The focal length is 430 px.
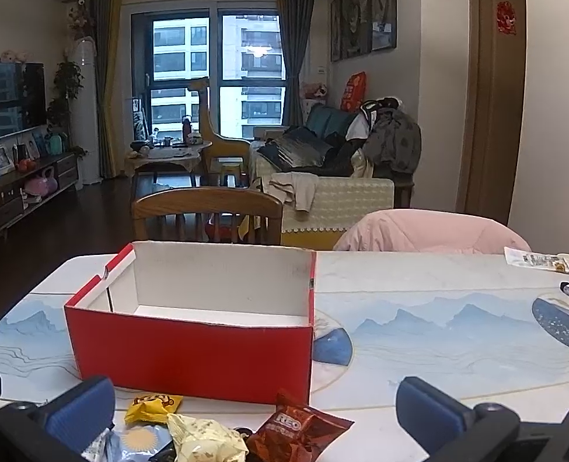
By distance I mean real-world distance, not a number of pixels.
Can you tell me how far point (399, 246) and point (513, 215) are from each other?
0.619 m

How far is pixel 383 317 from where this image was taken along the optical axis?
651mm

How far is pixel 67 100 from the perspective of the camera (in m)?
4.255

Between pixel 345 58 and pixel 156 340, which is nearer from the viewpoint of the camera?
pixel 156 340

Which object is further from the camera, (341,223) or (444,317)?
(341,223)

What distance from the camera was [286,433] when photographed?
13.49 inches

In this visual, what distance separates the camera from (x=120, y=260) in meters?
0.583

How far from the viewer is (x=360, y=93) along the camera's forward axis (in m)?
3.315

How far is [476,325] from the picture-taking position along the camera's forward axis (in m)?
0.631

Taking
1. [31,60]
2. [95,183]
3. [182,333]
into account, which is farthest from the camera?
[95,183]

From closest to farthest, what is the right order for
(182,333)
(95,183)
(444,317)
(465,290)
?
(182,333), (444,317), (465,290), (95,183)

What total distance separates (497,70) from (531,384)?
7.670 feet

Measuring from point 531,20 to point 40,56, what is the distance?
442.7 centimetres

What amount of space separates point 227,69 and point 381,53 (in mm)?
2645

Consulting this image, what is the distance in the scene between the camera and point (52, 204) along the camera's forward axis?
393.4cm

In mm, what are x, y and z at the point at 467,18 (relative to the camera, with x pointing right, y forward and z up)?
(1045, 2113, 1227)

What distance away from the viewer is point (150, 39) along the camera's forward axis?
4783 millimetres

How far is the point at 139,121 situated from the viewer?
4.986 m

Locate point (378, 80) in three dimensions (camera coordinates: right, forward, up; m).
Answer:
(0.678, 2.957, 1.087)

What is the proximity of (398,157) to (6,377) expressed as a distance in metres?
2.171

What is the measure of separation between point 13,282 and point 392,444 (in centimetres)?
260.4

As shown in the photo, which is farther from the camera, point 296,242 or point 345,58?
point 345,58

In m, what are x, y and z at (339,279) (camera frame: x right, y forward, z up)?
(0.099, 0.782, -0.087)
